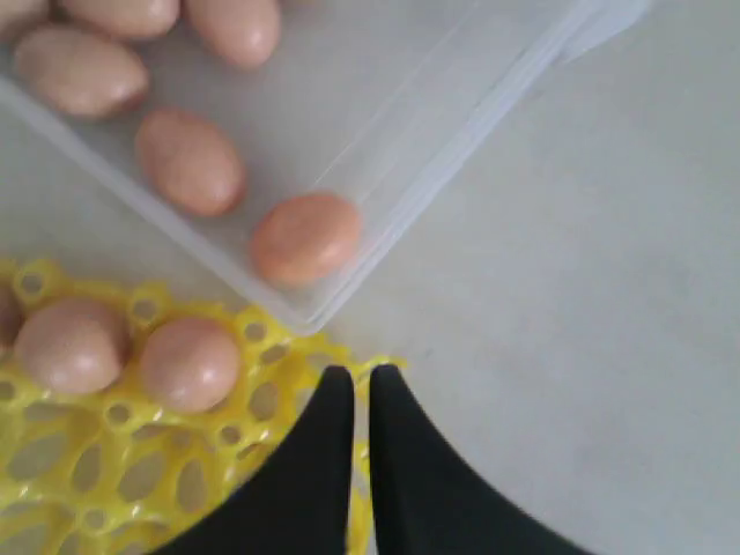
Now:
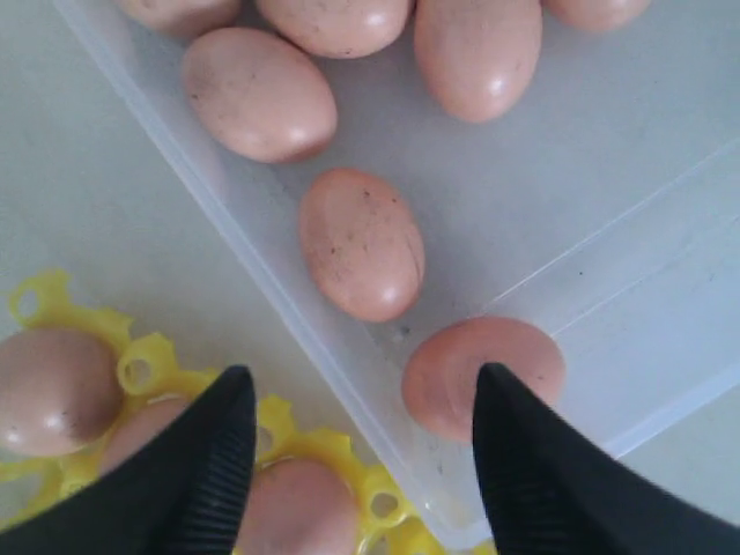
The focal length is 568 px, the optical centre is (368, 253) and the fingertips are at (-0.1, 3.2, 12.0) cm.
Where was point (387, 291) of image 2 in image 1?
[217, 186]
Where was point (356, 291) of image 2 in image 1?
[192, 189]
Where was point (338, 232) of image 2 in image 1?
[166, 149]
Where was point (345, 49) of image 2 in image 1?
[140, 31]
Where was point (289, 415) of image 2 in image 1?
[166, 292]
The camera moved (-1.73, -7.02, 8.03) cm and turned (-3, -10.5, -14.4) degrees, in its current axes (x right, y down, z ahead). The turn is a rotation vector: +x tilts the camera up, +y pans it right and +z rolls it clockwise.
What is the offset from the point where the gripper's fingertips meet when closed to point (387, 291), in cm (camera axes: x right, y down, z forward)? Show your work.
Same point in image 1: (217, 186)
Lens distortion: small
Corrected for the turn = (217, 186) rotated by (3, 10.5, 14.4) degrees = (347, 136)
Parallax in y = 136 − 291 = -155 px
Pixels from centre = 136 − 253 = -117 px
Depth = (focal length × move down − pixels from centre × move ahead) ÷ parallax = (568 × (-7.02) − (-117) × 8.03) ÷ (-155) = (-3987.36 − (-939.51)) ÷ (-155) = -3047.85 ÷ (-155) = 19.7 cm
Right of the camera = (x − centre x) × depth ÷ focal length = (387 − 368) × 19.7 ÷ 568 = 0.7 cm
Down from the camera = (y − centre y) × depth ÷ focal length = (291 − 253) × 19.7 ÷ 568 = 1.3 cm
From the fingertips = (right, down, depth) − fingertips = (0.7, 1.3, 19.7) − (-0.1, 3.2, 12.0) = (0.8, -1.9, 7.7) cm
Would the fingertips close on that exact spot? no
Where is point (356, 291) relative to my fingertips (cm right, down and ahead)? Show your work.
Same point in image 1: (192, 189)
Lens distortion: small
Corrected for the turn = (192, 189) rotated by (3, 10.5, 14.4) degrees = (323, 134)
Parallax in y = 134 − 291 = -157 px
Pixels from centre = 134 − 253 = -119 px
Depth = (focal length × move down − pixels from centre × move ahead) ÷ parallax = (568 × (-7.02) − (-119) × 8.03) ÷ (-157) = (-3987.36 − (-955.57)) ÷ (-157) = -3031.79 ÷ (-157) = 19.3 cm
Right of the camera = (x − centre x) × depth ÷ focal length = (356 − 368) × 19.3 ÷ 568 = -0.4 cm
Down from the camera = (y − centre y) × depth ÷ focal length = (291 − 253) × 19.3 ÷ 568 = 1.3 cm
From the fingertips = (right, down, depth) − fingertips = (-0.4, 1.3, 19.3) − (-0.1, 3.2, 12.0) = (-0.3, -1.9, 7.3) cm
Would the fingertips close on that exact spot? no
